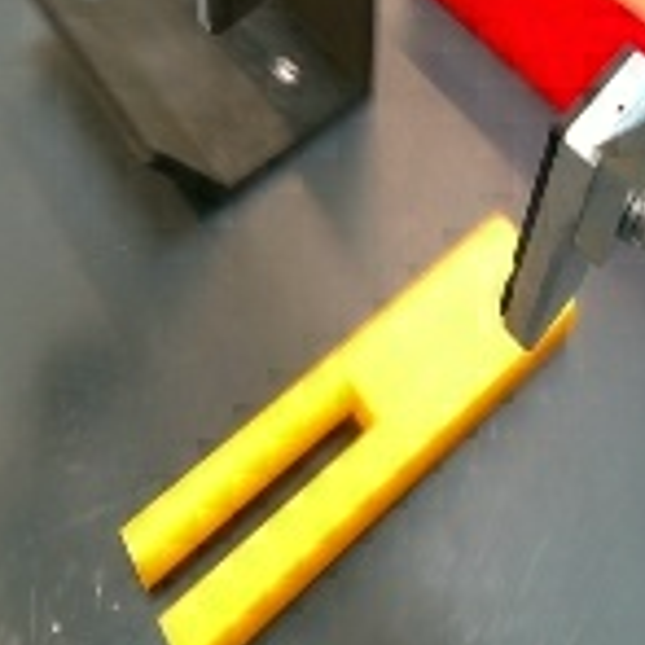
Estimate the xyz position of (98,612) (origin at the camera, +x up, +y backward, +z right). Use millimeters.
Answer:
(-62, -199, -64)

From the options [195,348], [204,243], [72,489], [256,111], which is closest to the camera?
[72,489]

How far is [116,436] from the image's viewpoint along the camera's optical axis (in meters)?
0.22

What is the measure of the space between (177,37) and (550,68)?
6.44 inches

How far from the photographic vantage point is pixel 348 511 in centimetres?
19.6

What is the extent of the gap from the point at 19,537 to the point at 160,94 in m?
0.15

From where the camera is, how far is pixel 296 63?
297 millimetres

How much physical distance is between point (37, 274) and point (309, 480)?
0.392 feet

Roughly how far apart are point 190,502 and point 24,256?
0.11 metres

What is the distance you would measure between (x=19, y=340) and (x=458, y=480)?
0.504 ft

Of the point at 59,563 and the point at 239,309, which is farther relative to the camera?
the point at 239,309

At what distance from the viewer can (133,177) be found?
276 millimetres

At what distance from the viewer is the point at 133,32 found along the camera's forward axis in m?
0.31

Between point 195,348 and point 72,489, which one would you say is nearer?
point 72,489

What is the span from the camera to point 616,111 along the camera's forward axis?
10.3 centimetres

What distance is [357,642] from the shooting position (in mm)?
194

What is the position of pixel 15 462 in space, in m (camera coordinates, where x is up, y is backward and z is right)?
(-0.033, -0.220, -0.097)

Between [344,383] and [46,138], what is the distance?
0.16 meters

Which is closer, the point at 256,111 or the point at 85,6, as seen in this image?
the point at 256,111

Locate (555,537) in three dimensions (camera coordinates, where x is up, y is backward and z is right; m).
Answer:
(-0.048, -0.207, 0.069)

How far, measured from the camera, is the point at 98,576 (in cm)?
20.4

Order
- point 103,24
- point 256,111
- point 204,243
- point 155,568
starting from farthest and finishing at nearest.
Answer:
point 103,24 → point 256,111 → point 204,243 → point 155,568

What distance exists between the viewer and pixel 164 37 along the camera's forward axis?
305 mm
